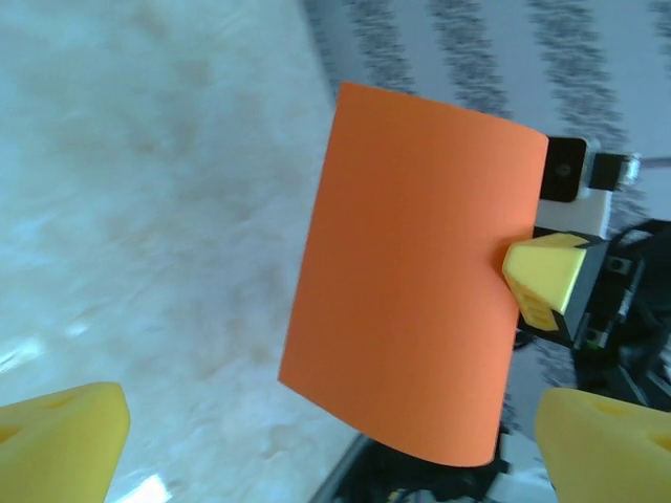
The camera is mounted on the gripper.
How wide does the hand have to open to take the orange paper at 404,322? approx. 0.104 metres
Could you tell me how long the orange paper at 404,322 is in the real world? approx. 0.160 metres
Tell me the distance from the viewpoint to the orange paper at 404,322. approx. 0.192 metres
